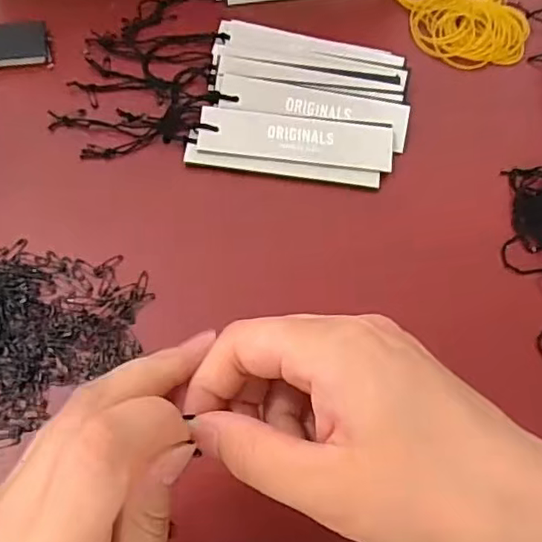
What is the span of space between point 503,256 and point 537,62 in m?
0.184

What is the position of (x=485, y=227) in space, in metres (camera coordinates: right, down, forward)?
(0.137, -0.027, 0.368)

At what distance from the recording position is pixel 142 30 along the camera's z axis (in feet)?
1.413

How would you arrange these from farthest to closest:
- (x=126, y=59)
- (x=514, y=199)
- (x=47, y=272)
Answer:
1. (x=126, y=59)
2. (x=514, y=199)
3. (x=47, y=272)

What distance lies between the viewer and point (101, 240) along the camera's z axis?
35.0 cm

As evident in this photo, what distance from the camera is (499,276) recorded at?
0.351 m

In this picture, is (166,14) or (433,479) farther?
(166,14)

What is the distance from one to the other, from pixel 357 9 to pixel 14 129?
26.9 cm

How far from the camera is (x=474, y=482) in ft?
0.527

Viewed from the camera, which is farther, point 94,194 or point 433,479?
point 94,194

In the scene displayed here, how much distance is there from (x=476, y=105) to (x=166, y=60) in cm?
22.5

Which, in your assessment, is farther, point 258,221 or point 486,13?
point 486,13

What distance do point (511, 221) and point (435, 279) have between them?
0.069m

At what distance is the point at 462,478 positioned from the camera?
161 millimetres

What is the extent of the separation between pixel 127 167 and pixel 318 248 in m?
0.133

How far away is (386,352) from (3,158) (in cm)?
30.3

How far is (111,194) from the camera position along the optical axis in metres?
0.365

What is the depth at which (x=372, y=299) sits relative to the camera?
341mm

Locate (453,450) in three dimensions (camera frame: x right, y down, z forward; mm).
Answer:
(53, 52, 164)

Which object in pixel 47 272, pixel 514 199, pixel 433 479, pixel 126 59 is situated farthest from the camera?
pixel 126 59

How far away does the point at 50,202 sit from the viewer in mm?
361

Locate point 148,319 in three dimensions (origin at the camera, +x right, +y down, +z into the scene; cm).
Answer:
(-6.9, 2.7, 32.7)

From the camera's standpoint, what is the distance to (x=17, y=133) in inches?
15.07
